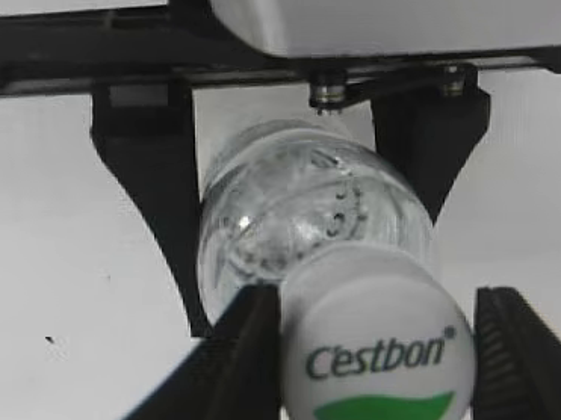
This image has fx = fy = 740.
Please estimate the fingertips' distance from the white cap at (x=377, y=375). I need it in inches.
0.5

